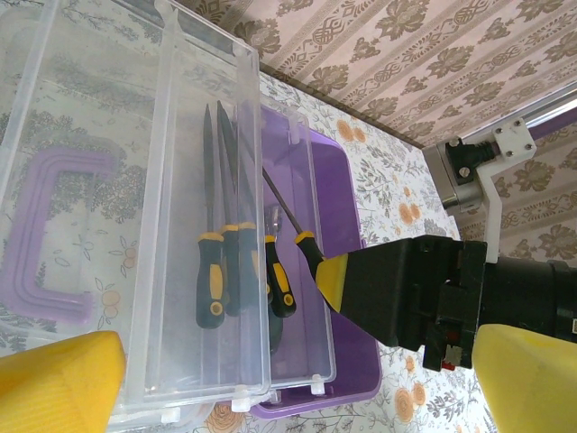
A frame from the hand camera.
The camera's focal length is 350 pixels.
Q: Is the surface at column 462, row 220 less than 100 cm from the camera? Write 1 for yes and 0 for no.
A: 1
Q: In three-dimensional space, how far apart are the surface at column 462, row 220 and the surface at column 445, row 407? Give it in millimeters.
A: 441
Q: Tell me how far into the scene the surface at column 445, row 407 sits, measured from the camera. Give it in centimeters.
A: 49.8
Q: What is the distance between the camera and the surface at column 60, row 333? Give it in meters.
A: 0.231
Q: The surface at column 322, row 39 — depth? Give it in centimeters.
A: 47.5
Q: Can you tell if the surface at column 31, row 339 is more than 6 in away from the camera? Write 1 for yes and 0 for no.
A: 1
